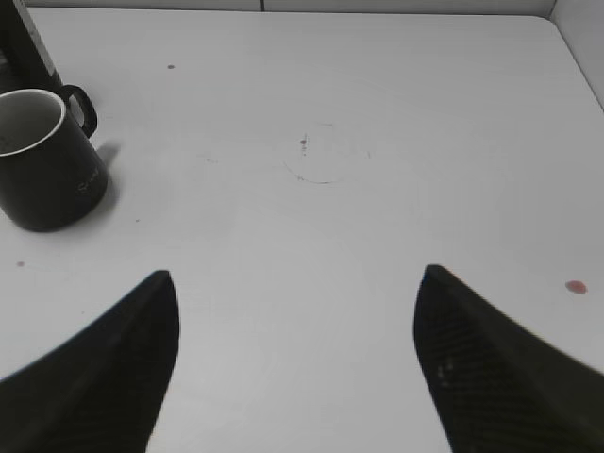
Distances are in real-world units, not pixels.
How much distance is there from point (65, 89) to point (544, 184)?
1.461 ft

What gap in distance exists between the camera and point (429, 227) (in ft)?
1.312

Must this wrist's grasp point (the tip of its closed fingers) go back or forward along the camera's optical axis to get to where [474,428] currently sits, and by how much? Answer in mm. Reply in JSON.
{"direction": "back", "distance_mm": 31}

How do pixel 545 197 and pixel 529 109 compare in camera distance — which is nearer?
pixel 545 197

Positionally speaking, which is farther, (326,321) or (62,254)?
(62,254)

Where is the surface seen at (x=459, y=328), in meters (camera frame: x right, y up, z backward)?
(0.032, -0.025, -0.095)

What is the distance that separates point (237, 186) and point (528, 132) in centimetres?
29.8

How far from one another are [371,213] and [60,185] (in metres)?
0.257

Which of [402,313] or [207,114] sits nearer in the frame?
[402,313]

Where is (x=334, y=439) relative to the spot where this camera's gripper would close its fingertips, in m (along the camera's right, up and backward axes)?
(0.021, -0.122, -0.178)

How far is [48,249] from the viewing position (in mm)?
393

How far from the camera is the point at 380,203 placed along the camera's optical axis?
41.8 cm

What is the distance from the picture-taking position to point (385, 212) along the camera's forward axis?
411 mm

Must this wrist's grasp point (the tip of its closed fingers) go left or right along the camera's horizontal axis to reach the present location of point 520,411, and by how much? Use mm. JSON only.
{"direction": "right", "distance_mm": 35}

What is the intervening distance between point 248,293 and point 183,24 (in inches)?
16.35

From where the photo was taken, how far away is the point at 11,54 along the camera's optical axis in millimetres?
427

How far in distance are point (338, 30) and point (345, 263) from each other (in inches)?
13.82

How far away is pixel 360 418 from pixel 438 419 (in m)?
0.051

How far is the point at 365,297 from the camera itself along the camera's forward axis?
1.180ft

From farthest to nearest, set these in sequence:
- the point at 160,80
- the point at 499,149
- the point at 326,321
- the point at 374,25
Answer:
the point at 374,25
the point at 160,80
the point at 499,149
the point at 326,321

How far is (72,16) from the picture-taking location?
2.065 feet

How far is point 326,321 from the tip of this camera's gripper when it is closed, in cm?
23.5

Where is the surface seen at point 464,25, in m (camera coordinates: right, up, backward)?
(0.206, 0.235, -0.599)

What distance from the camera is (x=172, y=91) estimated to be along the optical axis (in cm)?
52.6

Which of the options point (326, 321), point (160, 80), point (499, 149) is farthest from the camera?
point (160, 80)

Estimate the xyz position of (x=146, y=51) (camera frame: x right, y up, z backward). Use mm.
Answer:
(-194, 195, -575)

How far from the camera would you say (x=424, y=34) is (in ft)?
1.929
